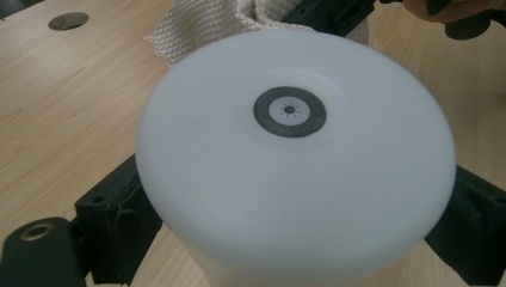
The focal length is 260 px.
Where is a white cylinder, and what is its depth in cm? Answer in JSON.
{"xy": [295, 156], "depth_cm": 5.6}
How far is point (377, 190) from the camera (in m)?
0.051
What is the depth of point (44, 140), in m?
0.218
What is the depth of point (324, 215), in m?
0.048
